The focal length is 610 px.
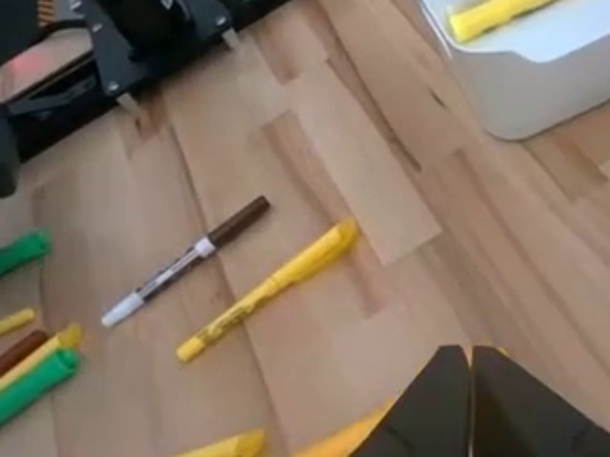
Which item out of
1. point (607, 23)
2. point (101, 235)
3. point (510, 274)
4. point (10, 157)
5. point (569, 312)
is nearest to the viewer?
point (569, 312)

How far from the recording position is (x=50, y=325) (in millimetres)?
463

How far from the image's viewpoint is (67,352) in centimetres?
42.5

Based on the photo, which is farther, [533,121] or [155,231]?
[155,231]

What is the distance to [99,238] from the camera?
495 millimetres

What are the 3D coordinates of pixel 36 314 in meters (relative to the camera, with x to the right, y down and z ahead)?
(-0.190, 0.063, 0.476)

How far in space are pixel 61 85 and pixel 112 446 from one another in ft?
1.20

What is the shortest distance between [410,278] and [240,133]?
0.675 feet

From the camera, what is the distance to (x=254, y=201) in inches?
17.04

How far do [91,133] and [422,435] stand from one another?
0.56 meters

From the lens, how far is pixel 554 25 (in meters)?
0.41

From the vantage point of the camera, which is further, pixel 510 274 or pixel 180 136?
pixel 180 136

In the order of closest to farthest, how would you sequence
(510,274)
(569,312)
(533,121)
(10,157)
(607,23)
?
(569,312)
(510,274)
(533,121)
(607,23)
(10,157)

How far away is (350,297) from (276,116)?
183 mm

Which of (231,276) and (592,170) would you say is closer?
(592,170)

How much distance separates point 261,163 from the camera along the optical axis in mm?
464

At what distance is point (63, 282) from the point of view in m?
0.48

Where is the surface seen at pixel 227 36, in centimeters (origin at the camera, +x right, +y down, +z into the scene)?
(-6.3, -16.4, 55.7)

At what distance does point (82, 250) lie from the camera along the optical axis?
0.49 m

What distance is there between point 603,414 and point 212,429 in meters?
0.21

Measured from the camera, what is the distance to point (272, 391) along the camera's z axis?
13.79 inches

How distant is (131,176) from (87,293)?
0.347 feet

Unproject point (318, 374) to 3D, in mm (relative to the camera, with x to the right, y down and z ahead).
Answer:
(8, 82, 343)
